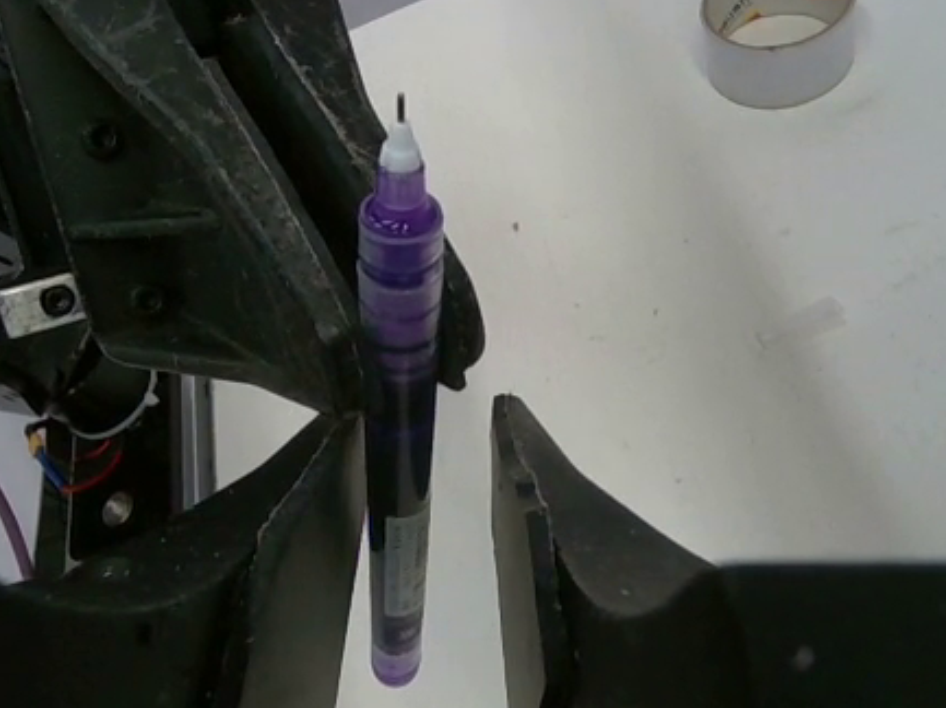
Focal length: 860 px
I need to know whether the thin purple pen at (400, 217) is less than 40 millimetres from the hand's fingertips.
no
